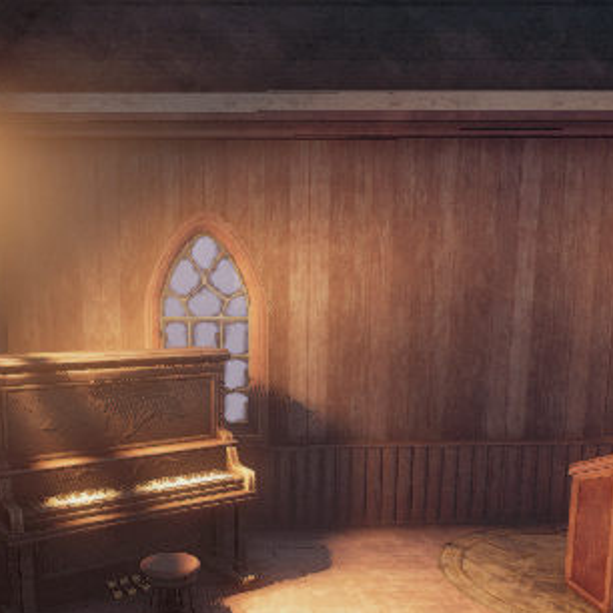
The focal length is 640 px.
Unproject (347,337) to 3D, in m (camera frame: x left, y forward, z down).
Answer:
(-0.37, 6.43, 0.35)

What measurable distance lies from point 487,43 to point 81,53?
12.3ft

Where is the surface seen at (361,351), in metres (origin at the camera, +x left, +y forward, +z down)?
(-0.51, 6.45, 0.49)

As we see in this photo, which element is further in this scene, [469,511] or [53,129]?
[469,511]

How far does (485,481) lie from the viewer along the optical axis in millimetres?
6607

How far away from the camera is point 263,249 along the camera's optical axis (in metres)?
6.30

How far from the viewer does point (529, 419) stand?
6.73 metres

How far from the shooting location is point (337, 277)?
252 inches

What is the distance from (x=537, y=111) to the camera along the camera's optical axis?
6641 mm

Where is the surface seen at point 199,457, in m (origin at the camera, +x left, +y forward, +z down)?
(0.85, 4.89, 1.21)

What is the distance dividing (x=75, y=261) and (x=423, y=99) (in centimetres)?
355

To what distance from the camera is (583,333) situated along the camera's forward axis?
6.82 m

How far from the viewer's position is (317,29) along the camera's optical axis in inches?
254

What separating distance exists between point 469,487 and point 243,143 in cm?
404

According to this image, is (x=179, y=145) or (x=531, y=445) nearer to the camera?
(x=179, y=145)

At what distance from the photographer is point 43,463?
415 centimetres

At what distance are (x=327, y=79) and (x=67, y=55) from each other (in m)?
2.40

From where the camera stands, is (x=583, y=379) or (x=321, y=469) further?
(x=583, y=379)

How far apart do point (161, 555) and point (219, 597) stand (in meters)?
0.77

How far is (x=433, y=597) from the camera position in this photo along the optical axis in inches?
188

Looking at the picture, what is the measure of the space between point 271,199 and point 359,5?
1884 millimetres
